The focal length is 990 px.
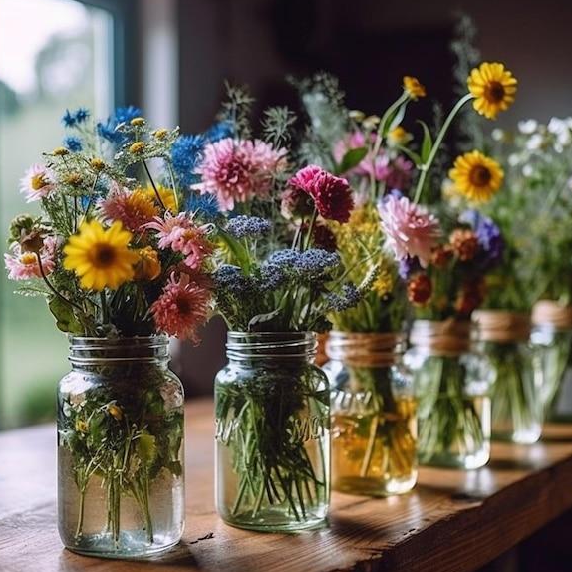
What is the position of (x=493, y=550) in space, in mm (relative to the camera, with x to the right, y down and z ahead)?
(247, 315, 1175)

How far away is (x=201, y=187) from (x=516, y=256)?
0.75 m

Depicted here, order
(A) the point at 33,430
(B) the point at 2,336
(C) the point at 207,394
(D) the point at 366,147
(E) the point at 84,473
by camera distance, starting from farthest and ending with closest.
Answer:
1. (C) the point at 207,394
2. (B) the point at 2,336
3. (A) the point at 33,430
4. (D) the point at 366,147
5. (E) the point at 84,473

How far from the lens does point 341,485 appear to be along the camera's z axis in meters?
1.19

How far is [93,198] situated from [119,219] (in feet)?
0.14

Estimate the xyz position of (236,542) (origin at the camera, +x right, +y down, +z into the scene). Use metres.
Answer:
(-0.05, 0.25, 0.96)

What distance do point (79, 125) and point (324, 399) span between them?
0.38 m

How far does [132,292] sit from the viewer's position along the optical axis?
0.90m

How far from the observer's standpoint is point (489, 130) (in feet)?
8.26

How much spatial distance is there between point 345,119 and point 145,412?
567mm

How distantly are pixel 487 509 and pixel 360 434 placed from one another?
0.17 meters

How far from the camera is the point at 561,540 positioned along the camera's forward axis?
1.86 meters

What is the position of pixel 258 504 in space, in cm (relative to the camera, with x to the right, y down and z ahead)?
(-3, 22, 101)

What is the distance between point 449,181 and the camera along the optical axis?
5.50ft

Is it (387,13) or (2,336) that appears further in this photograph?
(387,13)

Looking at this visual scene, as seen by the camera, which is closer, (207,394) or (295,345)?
(295,345)

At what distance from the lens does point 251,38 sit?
2702 mm

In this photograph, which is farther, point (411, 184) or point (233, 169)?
point (411, 184)

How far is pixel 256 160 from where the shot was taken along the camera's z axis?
1020mm

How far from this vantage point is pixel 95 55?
7.90 ft

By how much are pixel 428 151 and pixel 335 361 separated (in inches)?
11.0

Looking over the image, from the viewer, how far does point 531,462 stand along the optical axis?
1.41 metres

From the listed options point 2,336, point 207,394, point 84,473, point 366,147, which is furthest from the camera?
point 207,394
